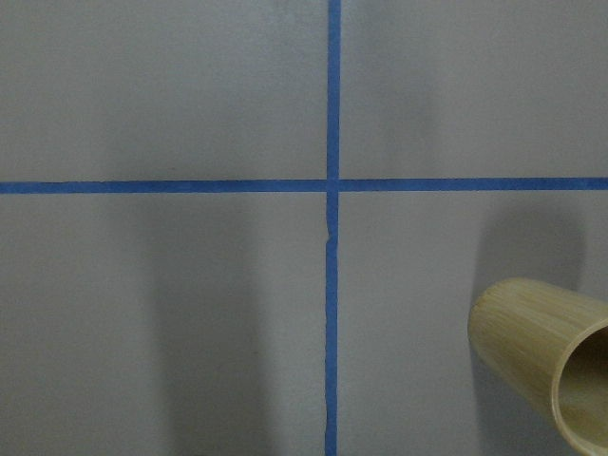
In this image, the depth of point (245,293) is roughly 36.7 cm.
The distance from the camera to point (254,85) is 35.6 cm.
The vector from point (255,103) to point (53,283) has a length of 22.7 cm.
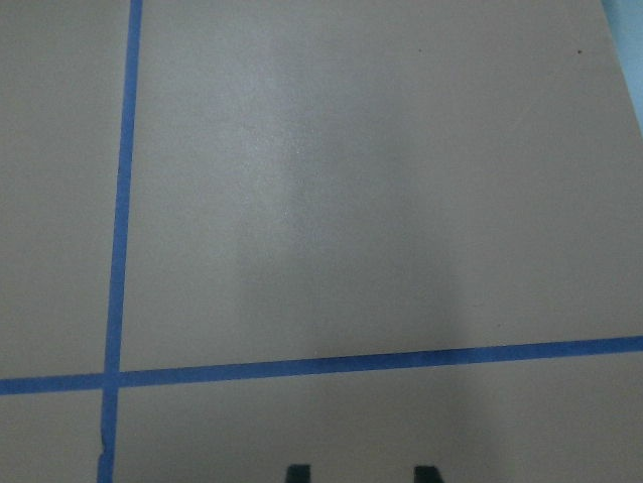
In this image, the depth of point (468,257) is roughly 33.4 cm.
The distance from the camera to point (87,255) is 32.9 cm.
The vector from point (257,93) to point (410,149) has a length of 12.9 cm.
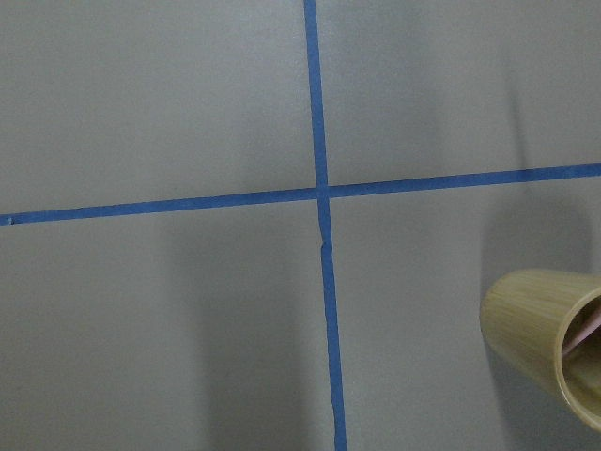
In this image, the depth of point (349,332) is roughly 36.8 cm.
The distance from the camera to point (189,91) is 38.7 cm.
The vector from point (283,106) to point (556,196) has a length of 23.9 cm.
